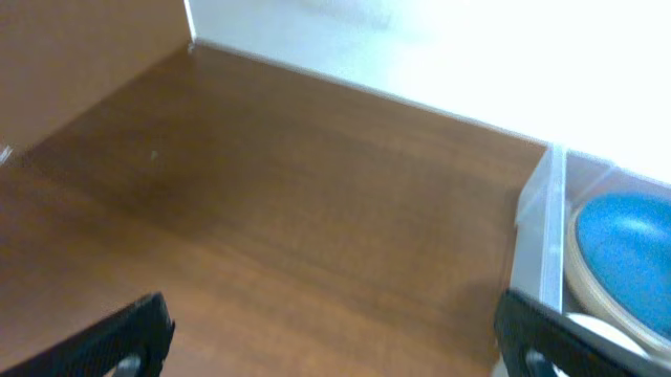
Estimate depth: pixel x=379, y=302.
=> about 385 millimetres
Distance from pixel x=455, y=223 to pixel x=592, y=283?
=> about 164 millimetres
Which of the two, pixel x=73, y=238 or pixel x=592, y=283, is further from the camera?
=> pixel x=73, y=238
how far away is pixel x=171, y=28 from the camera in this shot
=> about 682 millimetres
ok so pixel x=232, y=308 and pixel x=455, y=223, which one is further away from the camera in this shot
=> pixel x=455, y=223
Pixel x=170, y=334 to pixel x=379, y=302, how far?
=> about 317 millimetres
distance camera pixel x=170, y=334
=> about 95 millimetres
